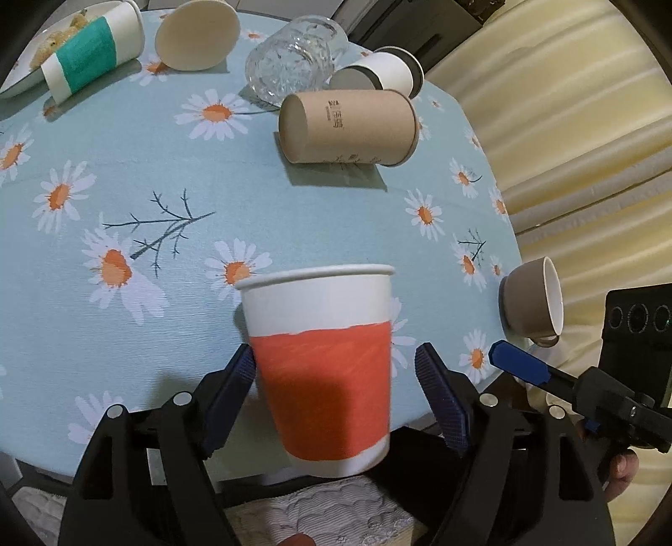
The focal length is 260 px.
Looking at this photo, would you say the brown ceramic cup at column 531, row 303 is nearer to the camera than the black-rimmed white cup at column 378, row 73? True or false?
False.
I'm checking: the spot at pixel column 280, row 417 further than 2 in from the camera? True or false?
True.
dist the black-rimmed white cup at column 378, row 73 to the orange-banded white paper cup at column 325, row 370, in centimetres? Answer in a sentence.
The estimated distance from the orange-banded white paper cup at column 325, row 370 to the black-rimmed white cup at column 378, row 73 is 24.0 cm.
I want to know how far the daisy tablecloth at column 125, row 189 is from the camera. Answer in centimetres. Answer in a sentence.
The daisy tablecloth at column 125, row 189 appears at a camera distance of 11.2 cm.
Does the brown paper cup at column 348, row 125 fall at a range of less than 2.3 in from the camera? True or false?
False.
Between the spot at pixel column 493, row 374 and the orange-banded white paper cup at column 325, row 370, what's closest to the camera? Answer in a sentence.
Comparing how far the spot at pixel column 493, row 374 and the orange-banded white paper cup at column 325, row 370 are from the camera, the nearer is the orange-banded white paper cup at column 325, row 370.
